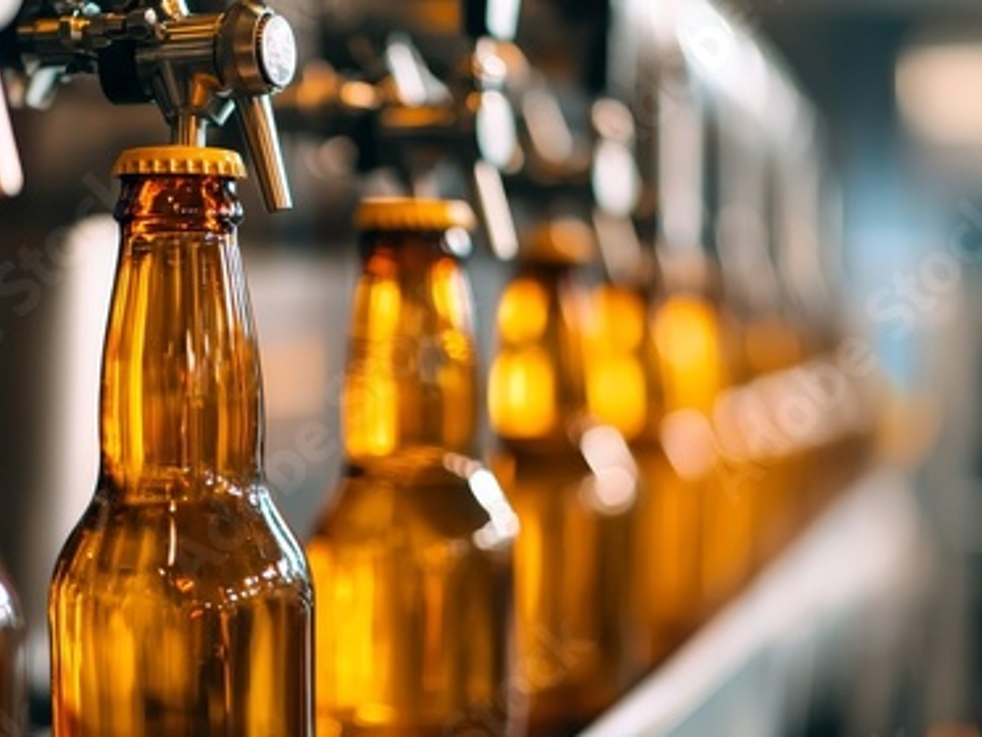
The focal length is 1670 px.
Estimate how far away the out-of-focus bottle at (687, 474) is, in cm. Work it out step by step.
Opposite edges: (692, 249), (692, 632)
Actual size: about 26.0 cm
Size in pixels = 632 - 249 = 383 px
Distance from the camera = focal length * actual size / size in pixels = 1670 * 26.0 / 383 = 113.4 cm
